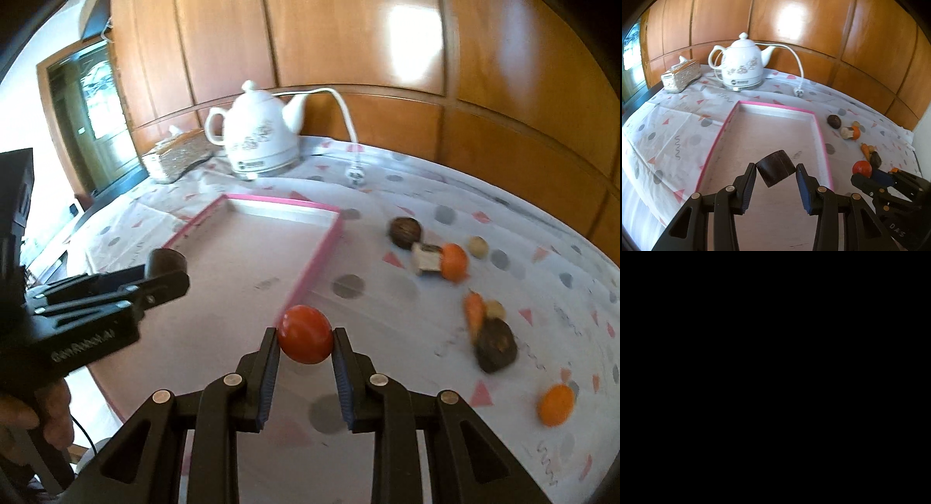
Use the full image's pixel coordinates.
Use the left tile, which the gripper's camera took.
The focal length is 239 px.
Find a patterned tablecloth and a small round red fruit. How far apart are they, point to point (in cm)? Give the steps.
Patterned tablecloth: at (426, 186), depth ≈ 34.7 cm
Small round red fruit: at (305, 340), depth ≈ 10.7 cm
Difference across the image ≈ 26.9 cm
Depth difference = 34.7 − 10.7 = 24.0 cm
Distance = √(difference across the image² + depth difference²) = √(26.9² + 24.0²) = 36.1 cm
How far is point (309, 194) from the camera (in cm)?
34.6
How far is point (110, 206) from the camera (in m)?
0.51
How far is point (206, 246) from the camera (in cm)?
29.1
